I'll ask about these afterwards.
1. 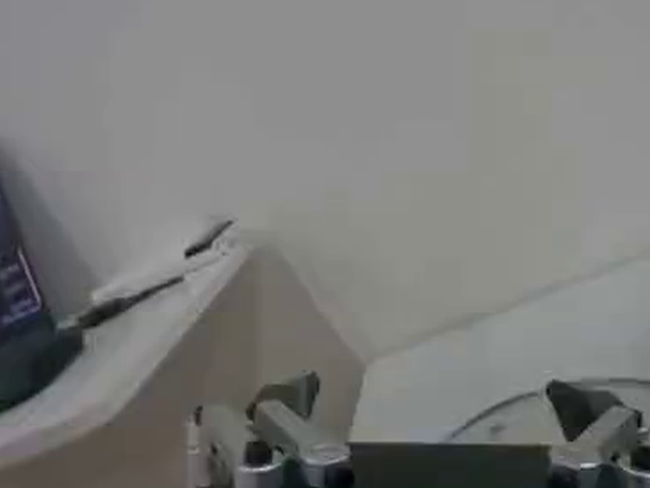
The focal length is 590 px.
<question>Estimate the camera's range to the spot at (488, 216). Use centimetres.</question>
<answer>About 66.4 centimetres.</answer>
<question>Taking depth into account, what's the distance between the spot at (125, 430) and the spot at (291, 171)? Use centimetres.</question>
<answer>About 45.2 centimetres.</answer>
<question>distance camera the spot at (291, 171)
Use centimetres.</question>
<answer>About 69.7 centimetres.</answer>
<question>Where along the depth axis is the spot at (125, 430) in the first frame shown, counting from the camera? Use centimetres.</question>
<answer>About 86.7 centimetres.</answer>
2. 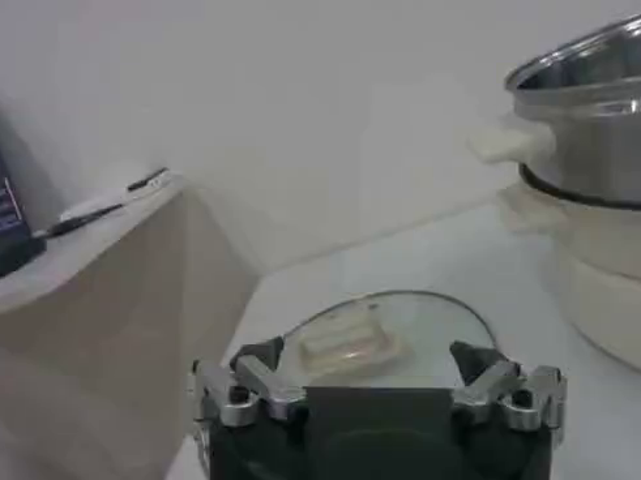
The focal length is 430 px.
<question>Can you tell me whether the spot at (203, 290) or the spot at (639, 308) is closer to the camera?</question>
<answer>The spot at (639, 308).</answer>
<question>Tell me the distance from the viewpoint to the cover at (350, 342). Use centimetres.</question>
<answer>About 44.0 centimetres.</answer>
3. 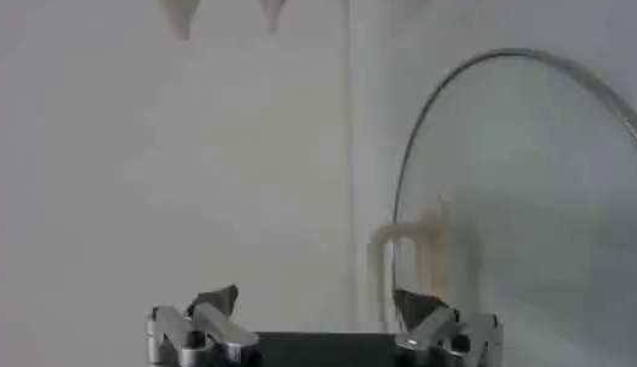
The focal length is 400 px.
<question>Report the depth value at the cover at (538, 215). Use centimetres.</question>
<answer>About 21.7 centimetres.</answer>
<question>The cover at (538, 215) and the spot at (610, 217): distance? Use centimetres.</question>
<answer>About 4.3 centimetres.</answer>
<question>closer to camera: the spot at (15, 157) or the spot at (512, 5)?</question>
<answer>The spot at (512, 5).</answer>
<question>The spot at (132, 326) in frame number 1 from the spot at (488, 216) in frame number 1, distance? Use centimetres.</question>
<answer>About 39.2 centimetres.</answer>
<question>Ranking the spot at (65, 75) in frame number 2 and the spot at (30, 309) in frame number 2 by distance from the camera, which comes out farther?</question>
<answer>The spot at (30, 309) in frame number 2.</answer>
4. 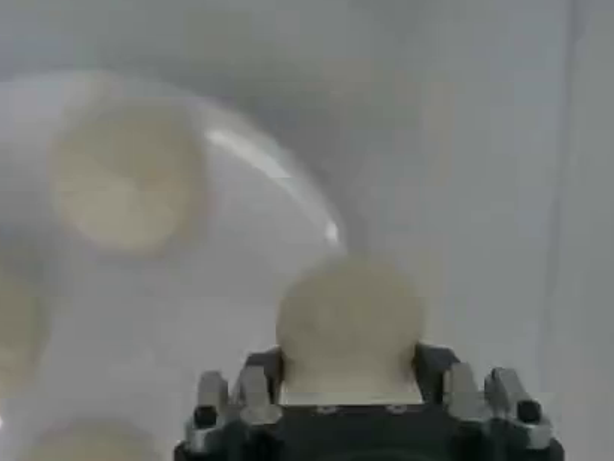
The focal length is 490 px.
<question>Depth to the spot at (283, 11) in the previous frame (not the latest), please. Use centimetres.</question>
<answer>About 59.6 centimetres.</answer>
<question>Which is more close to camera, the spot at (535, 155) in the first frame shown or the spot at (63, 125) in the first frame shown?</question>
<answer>The spot at (535, 155) in the first frame shown.</answer>
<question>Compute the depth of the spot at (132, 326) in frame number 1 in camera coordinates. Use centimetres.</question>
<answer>About 56.6 centimetres.</answer>
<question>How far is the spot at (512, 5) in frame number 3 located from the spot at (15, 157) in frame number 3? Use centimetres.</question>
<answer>About 61.3 centimetres.</answer>
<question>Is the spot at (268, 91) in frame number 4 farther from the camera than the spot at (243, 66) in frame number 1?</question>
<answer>Nope.</answer>
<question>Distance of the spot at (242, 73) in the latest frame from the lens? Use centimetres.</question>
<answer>About 30.4 centimetres.</answer>
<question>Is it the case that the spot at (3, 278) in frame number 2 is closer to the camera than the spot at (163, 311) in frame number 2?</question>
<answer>Yep.</answer>
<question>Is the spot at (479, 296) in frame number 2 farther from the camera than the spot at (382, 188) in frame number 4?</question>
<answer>Yep.</answer>
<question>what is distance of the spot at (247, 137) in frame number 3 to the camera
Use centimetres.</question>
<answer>About 58.4 centimetres.</answer>
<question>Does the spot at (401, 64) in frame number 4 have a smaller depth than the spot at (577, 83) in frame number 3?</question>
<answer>Nope.</answer>
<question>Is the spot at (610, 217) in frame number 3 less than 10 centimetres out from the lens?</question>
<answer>Nope.</answer>
